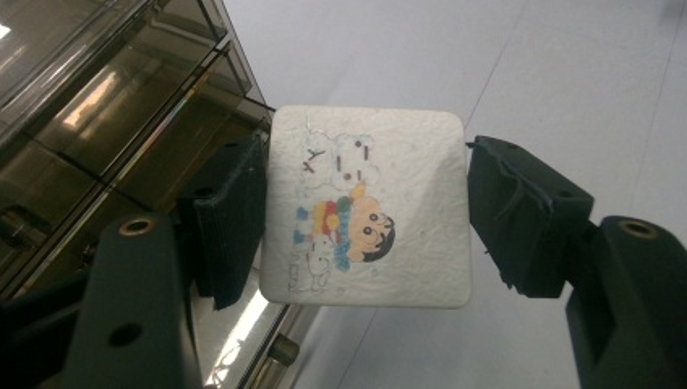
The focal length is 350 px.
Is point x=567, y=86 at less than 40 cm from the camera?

yep

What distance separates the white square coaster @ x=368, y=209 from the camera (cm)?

9.5 cm

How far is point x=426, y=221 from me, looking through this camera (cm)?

9.5 cm

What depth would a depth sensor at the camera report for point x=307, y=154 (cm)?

9.7 cm

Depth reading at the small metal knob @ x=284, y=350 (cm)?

14.5 cm

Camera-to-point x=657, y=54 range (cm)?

21.6 cm

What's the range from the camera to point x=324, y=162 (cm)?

9.7 cm

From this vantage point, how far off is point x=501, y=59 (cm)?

22.2 cm

